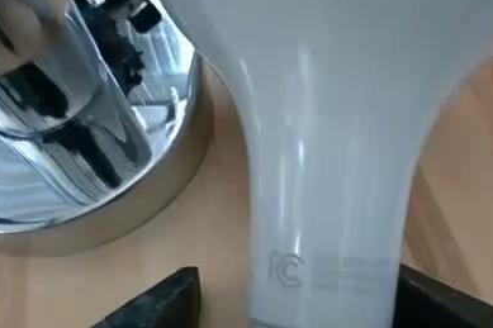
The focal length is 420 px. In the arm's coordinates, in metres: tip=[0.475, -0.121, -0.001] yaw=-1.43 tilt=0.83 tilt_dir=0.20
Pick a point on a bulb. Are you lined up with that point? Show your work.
Bulb: pixel (374, 61)
Spot straight below the gripper: (295, 292)
Offset right in the picture: about 0.014 m
Offset up in the picture: about 0.027 m
Picture right, in the arm's axes = (cos(yaw), sin(yaw)) = (cos(-1.43), sin(-1.43)) = (0.140, -0.990)
Picture up, in the arm's axes = (-sin(yaw), cos(yaw)) = (0.990, 0.140)
Move = offset right * picture right + offset up * picture up = 0.014 * (0.140, -0.990) + 0.027 * (0.990, 0.140) = (0.029, -0.010) m
Target = tip + move = (0.475, -0.121) + (0.029, -0.010) = (0.504, -0.131) m
Length of the move = sqrt(0.029^2 + (-0.010)^2) = 0.031 m
Lined up (within 0.02 m)? 0.031 >= 0.02, so no
